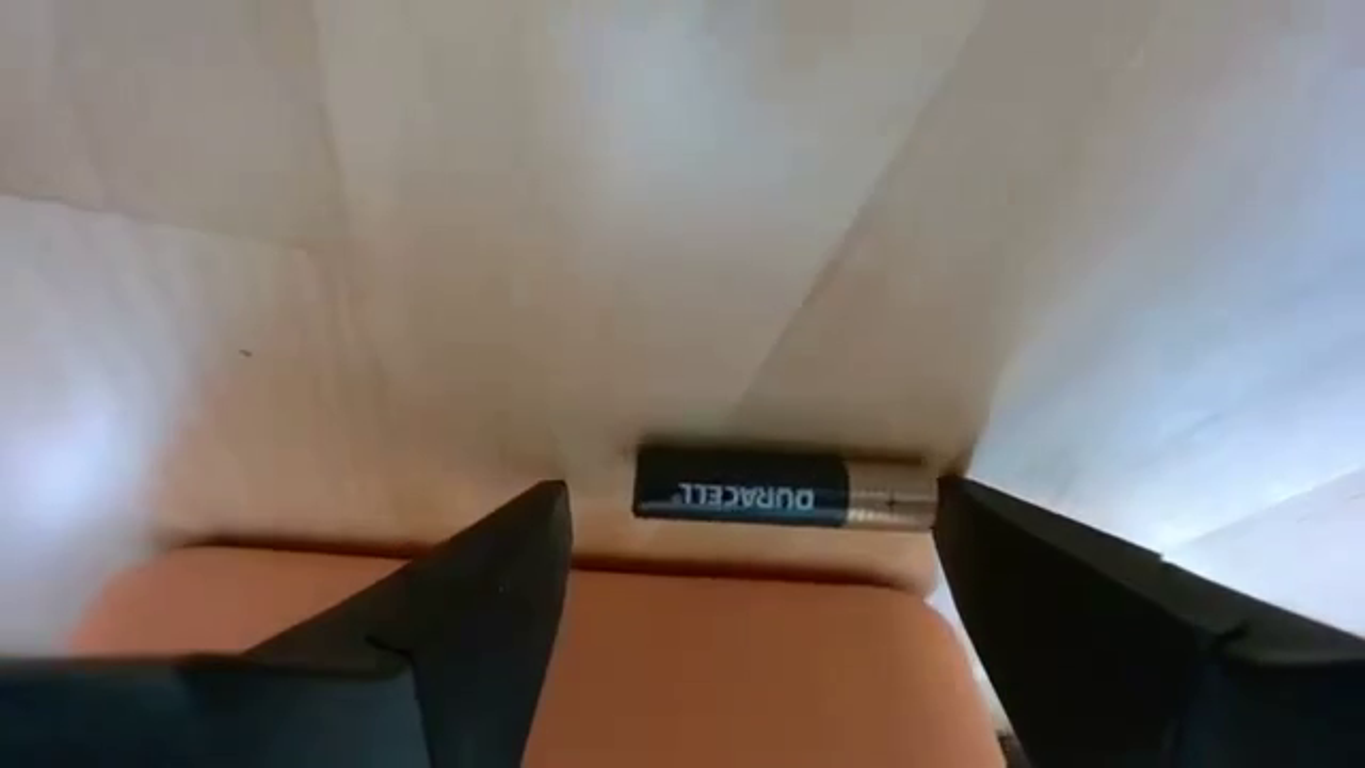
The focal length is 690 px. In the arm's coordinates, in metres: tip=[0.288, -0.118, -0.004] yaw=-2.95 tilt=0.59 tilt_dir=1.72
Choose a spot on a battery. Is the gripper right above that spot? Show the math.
Battery: at (698, 483)
Where the gripper would land: (751, 505)
Error right in the image ≈ -0.008 m
Error up in the image ≈ 0.010 m
Image right, in the arm's axes = (cos(yaw), sin(yaw)) = (cos(-2.95), sin(-2.95)) = (-0.982, -0.190)
Image up, in the arm's axes = (-sin(yaw), cos(yaw)) = (0.190, -0.982)
Move = error right × image right + error up × image up = -0.008 × (-0.982, -0.190) + 0.010 × (0.190, -0.982) = (0.010, -0.008) m
Goal = tip + move = (0.288, -0.118) + (0.010, -0.008) = (0.298, -0.126) m
Distance to move = √(0.010² + (-0.008)²) = 0.013 m
Lined up (within 0.02 m)? 0.013 < 0.02, so yes
